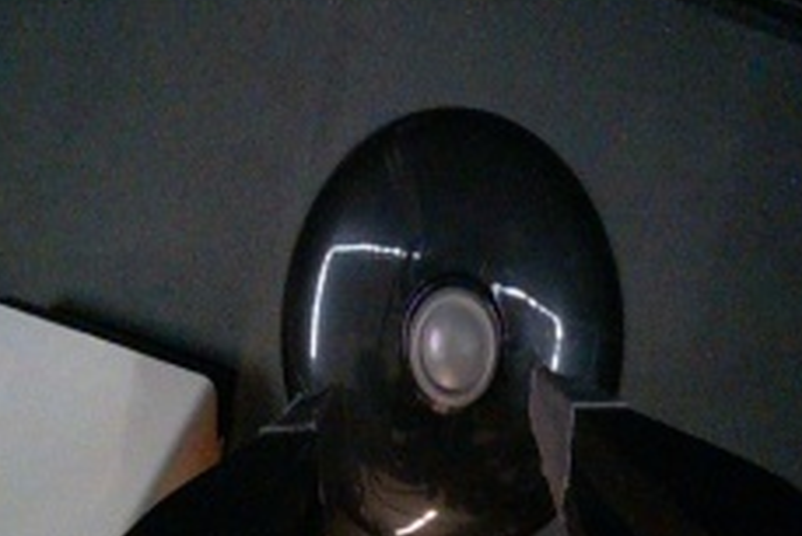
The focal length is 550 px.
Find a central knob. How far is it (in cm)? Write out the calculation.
Position in the image: (450, 338)
Edges: (404, 348), (499, 348)
Apparent size = 499 − 404 = 95 px
True size ≈ 2.8 cm
Distance = focal length × true size / apparent size = 550 × 2.8 / 95 = 16.2 cm
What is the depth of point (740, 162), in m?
0.17
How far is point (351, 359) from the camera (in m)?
0.17
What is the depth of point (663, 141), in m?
0.17
